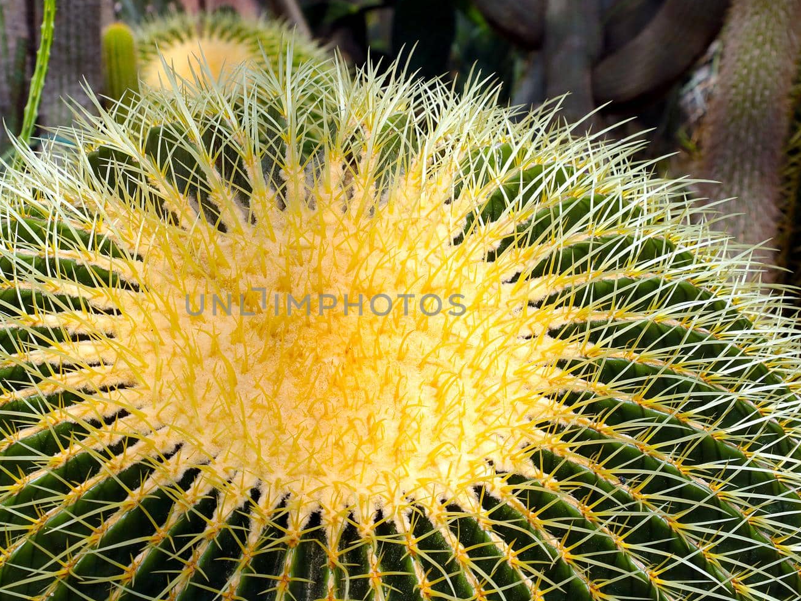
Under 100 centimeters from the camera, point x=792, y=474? yes
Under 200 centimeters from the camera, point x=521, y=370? yes
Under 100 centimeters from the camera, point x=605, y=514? yes
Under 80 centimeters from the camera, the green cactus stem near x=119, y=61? no
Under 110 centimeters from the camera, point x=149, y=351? yes
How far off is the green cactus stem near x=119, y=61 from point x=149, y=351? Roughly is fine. approximately 32 inches
